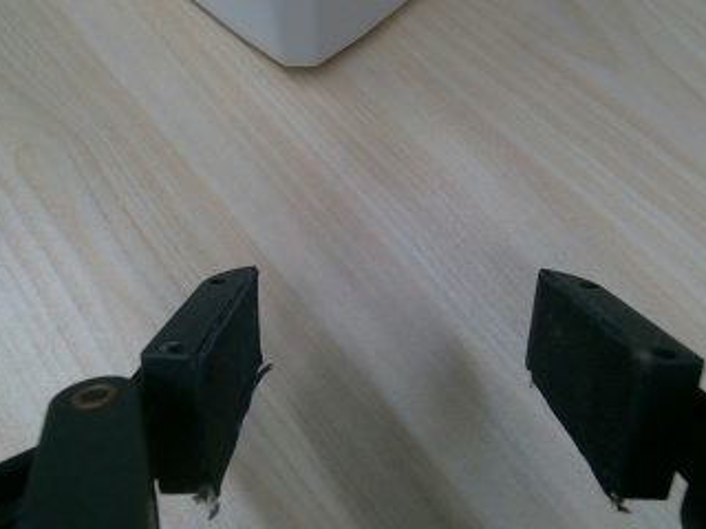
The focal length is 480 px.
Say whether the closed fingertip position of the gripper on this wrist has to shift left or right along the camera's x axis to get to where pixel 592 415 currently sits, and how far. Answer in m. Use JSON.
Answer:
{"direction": "right", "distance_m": 0.031}

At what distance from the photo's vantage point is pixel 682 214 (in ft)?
0.478

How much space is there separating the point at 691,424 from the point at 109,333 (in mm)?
124

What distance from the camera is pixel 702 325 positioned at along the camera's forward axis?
134 mm

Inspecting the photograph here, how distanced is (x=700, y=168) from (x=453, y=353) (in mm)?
102

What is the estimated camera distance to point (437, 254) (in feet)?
0.447

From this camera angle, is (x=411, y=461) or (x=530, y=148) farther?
(x=530, y=148)

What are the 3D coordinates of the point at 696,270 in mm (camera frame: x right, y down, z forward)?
(100, 2, 140)

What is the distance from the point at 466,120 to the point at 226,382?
4.51 inches

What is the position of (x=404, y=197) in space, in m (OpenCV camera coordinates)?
(0.015, -0.020, 0.142)

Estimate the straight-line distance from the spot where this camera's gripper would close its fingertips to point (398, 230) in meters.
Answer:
0.031

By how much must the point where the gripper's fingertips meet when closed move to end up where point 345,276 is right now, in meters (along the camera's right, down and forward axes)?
(-0.010, -0.003, 0.020)

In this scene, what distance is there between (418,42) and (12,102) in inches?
5.12

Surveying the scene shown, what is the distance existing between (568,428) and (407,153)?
0.299 feet

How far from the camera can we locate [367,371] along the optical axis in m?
0.124

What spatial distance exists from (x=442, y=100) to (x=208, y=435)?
0.413 ft

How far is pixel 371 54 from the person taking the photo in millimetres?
158

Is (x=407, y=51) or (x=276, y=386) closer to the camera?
(x=276, y=386)

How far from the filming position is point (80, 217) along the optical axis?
5.26 inches

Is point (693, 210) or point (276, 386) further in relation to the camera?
point (693, 210)

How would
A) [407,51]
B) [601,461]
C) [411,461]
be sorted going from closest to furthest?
[601,461] → [411,461] → [407,51]

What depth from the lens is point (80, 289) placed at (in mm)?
127

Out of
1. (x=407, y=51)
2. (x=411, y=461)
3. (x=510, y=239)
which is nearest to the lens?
(x=411, y=461)

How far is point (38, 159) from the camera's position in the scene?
0.139 m

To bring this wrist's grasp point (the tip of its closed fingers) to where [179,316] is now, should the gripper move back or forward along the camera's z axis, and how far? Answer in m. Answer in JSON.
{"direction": "back", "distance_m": 0.037}

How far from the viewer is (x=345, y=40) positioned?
0.151 m

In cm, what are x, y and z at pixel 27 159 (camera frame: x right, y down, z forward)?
(-9.5, -3.1, 13.9)
